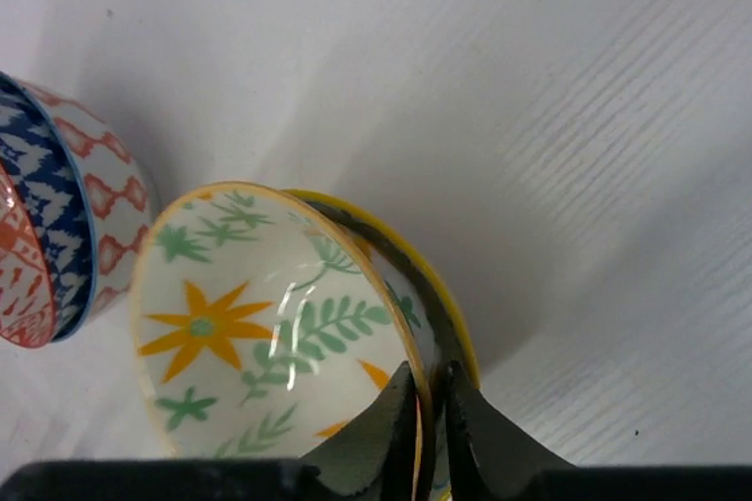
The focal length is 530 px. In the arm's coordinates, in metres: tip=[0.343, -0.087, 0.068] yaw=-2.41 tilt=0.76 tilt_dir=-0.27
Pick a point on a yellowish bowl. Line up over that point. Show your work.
Yellowish bowl: pixel (433, 307)
Spot straight below the gripper: (445, 354)
Error right in the image ~ -0.002 m
Error up in the image ~ 0.014 m
Image right, in the arm's axes = (cos(yaw), sin(yaw)) = (cos(-2.41), sin(-2.41)) = (-0.744, -0.668)
Image up, in the arm's axes = (-sin(yaw), cos(yaw)) = (0.668, -0.744)
Move = error right * image right + error up * image up = -0.002 * (-0.744, -0.668) + 0.014 * (0.668, -0.744) = (0.011, -0.009) m
Target = tip + move = (0.343, -0.087) + (0.011, -0.009) = (0.354, -0.096) m
Distance to move = sqrt(0.011**2 + (-0.009)**2) = 0.014 m
Already lined up (within 0.02 m)? 0.014 < 0.02, so yes
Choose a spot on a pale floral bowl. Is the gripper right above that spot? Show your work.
Pale floral bowl: pixel (254, 325)
Spot straight below the gripper: (445, 354)
Error right in the image ~ -0.086 m
Error up in the image ~ -0.006 m (measured parallel to the ground, though from here the point appears above the landing spot)
Image right, in the arm's axes = (cos(yaw), sin(yaw)) = (cos(-2.41), sin(-2.41)) = (-0.744, -0.668)
Image up, in the arm's axes = (-sin(yaw), cos(yaw)) = (0.668, -0.744)
Move = error right * image right + error up * image up = -0.086 * (-0.744, -0.668) + (-0.006) * (0.668, -0.744) = (0.060, 0.062) m
Target = tip + move = (0.343, -0.087) + (0.060, 0.062) = (0.403, -0.025) m
Distance to move = sqrt(0.060**2 + 0.062**2) = 0.086 m
Lined up (within 0.02 m)? 0.086 >= 0.02, so no
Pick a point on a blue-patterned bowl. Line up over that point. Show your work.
Blue-patterned bowl: pixel (32, 173)
Spot straight below the gripper: (445, 354)
Error right in the image ~ -0.149 m
Error up in the image ~ 0.051 m
Image right, in the arm's axes = (cos(yaw), sin(yaw)) = (cos(-2.41), sin(-2.41)) = (-0.744, -0.668)
Image up, in the arm's axes = (-sin(yaw), cos(yaw)) = (0.668, -0.744)
Move = error right * image right + error up * image up = -0.149 * (-0.744, -0.668) + 0.051 * (0.668, -0.744) = (0.145, 0.062) m
Target = tip + move = (0.343, -0.087) + (0.145, 0.062) = (0.488, -0.025) m
Distance to move = sqrt(0.145**2 + 0.062**2) = 0.158 m
Already lined up (within 0.02 m)? 0.158 >= 0.02, so no
